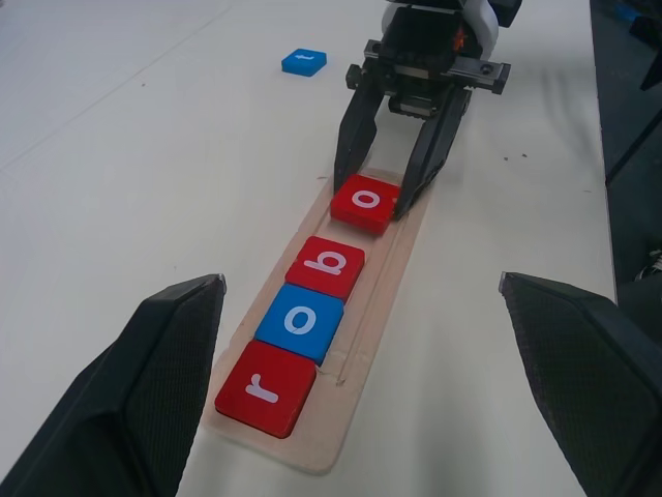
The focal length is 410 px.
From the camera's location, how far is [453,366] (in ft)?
0.551

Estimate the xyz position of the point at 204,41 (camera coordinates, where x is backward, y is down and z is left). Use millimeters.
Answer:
(-418, -217, 131)

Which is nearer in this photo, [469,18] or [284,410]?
[284,410]

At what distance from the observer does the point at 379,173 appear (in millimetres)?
250

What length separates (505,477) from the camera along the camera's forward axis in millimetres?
141

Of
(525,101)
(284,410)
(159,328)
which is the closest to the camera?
(159,328)

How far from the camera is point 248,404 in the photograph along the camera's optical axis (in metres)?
0.152

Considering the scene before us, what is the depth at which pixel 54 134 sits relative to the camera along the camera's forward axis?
31.3cm

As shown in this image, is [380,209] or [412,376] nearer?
[412,376]

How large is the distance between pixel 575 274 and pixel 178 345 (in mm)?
189

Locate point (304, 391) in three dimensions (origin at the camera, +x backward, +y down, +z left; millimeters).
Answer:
(-155, 54, 10)

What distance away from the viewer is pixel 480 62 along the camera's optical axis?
0.203 metres

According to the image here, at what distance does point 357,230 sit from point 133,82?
0.282 m

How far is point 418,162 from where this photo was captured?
0.695 ft

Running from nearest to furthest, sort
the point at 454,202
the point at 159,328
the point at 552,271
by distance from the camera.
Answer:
the point at 159,328 → the point at 552,271 → the point at 454,202

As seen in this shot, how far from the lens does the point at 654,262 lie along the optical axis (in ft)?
3.358

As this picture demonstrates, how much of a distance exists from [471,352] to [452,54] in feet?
0.469

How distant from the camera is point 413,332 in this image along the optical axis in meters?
0.179

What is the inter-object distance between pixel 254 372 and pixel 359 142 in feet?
0.464

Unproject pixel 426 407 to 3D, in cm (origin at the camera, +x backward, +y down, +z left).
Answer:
(-15.8, 6.1, -3.7)

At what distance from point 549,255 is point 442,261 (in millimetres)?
55

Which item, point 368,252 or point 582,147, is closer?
point 368,252

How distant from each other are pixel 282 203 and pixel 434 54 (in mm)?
113
